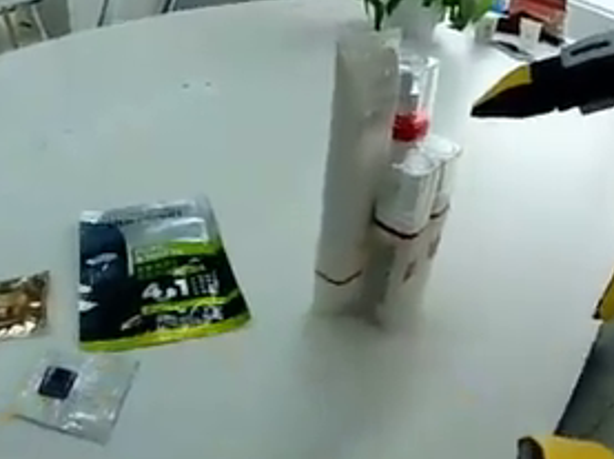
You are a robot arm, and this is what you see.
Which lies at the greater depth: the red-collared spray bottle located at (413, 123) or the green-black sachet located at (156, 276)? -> the green-black sachet
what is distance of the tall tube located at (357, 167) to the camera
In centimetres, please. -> 24.5 centimetres
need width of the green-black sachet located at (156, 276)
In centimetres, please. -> 11.7 centimetres
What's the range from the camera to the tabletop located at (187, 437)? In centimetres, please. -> 24.3 centimetres
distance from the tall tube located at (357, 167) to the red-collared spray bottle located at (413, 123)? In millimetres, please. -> 58 millimetres
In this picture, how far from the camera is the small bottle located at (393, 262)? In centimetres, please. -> 27.0 centimetres
